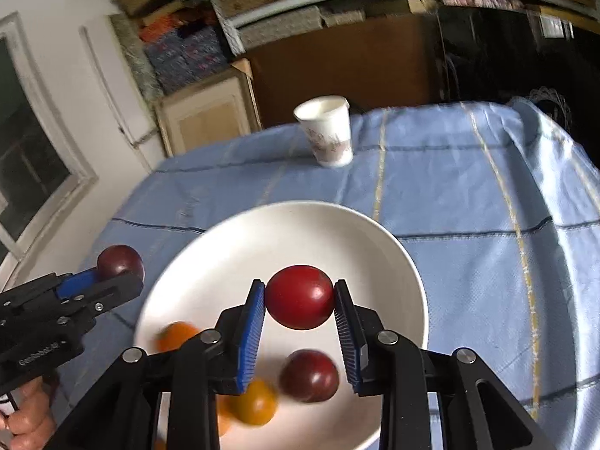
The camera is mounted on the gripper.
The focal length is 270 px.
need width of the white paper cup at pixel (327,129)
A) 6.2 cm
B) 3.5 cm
A
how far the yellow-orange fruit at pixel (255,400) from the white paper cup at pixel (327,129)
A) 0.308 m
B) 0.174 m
A
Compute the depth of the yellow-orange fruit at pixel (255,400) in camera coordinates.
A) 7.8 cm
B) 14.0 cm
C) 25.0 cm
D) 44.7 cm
B
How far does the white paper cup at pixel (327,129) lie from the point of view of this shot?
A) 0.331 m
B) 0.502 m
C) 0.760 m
A
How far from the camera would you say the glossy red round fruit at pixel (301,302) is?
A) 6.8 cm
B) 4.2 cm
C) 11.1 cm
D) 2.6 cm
C
